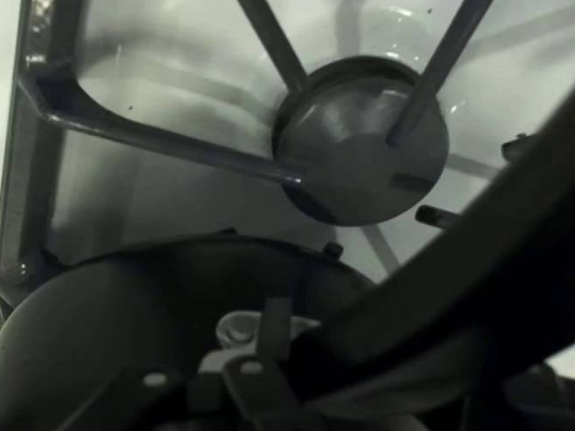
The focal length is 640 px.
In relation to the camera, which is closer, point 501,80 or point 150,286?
point 150,286

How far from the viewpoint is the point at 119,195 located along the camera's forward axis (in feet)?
0.904

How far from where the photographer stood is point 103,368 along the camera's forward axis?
162 millimetres

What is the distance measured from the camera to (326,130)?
0.817 ft

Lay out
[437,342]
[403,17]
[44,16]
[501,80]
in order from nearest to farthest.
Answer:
[437,342] → [44,16] → [403,17] → [501,80]

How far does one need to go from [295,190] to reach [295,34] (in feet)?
0.198

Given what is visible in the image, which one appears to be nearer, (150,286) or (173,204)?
(150,286)

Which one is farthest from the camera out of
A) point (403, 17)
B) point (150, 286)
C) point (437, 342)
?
point (403, 17)

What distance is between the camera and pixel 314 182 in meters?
0.262

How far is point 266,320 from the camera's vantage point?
146 mm

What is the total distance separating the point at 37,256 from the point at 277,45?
149 millimetres

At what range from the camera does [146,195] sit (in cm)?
27.7

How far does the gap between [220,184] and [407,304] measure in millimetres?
187

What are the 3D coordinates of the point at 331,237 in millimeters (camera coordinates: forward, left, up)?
(310, -20, -11)

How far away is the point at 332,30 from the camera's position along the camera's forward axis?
0.250 m

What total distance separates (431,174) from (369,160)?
26mm

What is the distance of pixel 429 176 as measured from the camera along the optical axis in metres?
0.265

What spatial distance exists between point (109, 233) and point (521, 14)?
0.191 meters

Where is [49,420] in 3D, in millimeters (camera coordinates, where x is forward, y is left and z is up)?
(153, 60, -51)

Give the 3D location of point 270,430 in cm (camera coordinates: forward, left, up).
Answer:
(9.6, 0.3, -3.3)

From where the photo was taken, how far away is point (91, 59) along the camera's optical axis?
0.240 metres

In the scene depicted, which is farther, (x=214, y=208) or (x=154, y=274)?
(x=214, y=208)

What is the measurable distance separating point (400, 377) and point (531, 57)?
19.6 centimetres
